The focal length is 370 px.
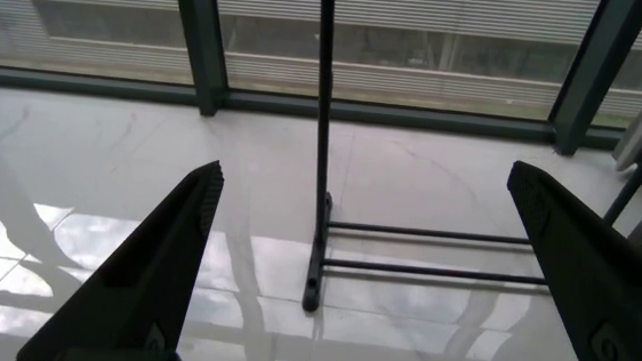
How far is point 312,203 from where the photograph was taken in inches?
45.52

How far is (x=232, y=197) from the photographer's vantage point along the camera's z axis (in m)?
1.169

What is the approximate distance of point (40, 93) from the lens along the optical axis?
1644mm

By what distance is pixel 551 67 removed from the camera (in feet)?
4.563

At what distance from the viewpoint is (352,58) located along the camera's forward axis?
4.893ft

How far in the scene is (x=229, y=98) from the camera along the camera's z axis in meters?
1.580

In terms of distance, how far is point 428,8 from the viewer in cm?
134.1

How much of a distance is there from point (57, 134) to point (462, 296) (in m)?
1.487

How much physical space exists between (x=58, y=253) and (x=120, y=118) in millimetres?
701

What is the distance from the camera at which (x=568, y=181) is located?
1.284 metres

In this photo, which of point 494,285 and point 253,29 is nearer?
point 494,285

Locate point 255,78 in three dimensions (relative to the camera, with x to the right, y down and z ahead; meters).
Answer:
(-0.284, -0.441, 1.605)

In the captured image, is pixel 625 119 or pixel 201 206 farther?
pixel 625 119

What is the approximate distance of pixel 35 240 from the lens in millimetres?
996

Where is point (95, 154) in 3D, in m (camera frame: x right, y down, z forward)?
(-0.783, -0.090, 1.303)

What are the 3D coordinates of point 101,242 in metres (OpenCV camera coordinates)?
(-0.586, 0.166, 1.001)

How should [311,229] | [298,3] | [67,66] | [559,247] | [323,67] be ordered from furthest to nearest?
1. [67,66]
2. [298,3]
3. [311,229]
4. [323,67]
5. [559,247]

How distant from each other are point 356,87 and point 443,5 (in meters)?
0.445

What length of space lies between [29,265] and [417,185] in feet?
3.637

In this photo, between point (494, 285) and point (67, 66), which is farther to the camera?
point (67, 66)

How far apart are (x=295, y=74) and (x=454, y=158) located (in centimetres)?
73.1

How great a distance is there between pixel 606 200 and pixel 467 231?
548 mm

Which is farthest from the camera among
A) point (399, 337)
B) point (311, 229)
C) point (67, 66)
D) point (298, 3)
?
point (67, 66)
